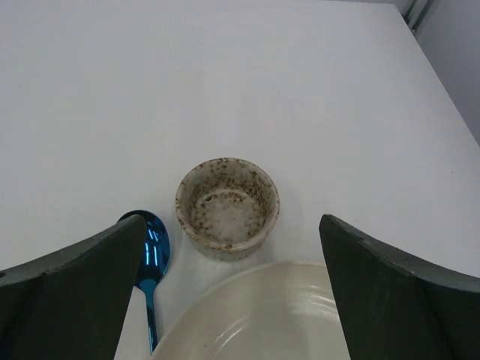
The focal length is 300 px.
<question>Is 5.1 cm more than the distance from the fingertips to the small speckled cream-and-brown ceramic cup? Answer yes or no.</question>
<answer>No</answer>
